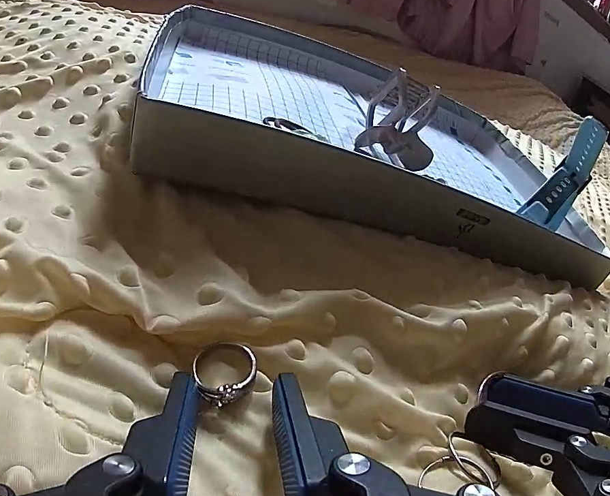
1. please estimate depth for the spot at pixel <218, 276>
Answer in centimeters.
about 14.3 centimeters
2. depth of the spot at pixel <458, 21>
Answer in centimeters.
about 110.0 centimeters
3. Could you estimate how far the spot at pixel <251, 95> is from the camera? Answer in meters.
about 0.257 meters
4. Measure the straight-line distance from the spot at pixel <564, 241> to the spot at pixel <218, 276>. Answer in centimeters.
about 20.6 centimeters
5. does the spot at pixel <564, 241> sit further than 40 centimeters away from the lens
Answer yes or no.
no
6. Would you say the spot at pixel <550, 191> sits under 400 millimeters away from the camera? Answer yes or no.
yes
